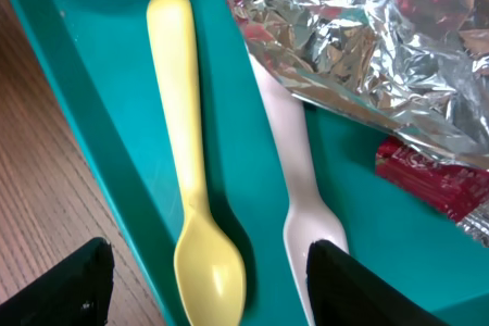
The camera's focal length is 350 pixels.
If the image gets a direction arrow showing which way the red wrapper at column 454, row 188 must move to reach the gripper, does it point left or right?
left
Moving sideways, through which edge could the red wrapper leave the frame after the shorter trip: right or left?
right
